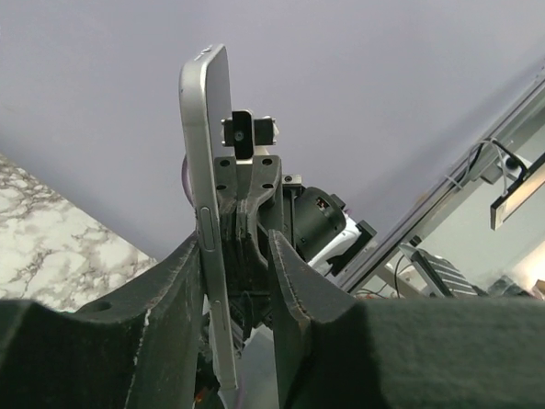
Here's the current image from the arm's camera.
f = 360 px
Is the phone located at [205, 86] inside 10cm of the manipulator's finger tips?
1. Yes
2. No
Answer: 1
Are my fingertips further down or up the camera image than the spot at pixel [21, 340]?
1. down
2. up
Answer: 2
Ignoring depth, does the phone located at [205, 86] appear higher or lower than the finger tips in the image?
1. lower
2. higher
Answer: 2
